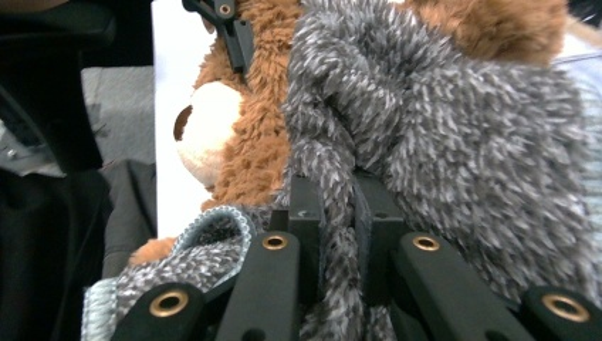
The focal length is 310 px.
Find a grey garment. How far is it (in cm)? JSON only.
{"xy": [459, 125], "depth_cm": 10.8}
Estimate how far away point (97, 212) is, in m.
0.327
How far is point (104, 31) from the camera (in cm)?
36.0
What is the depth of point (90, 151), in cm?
47.6
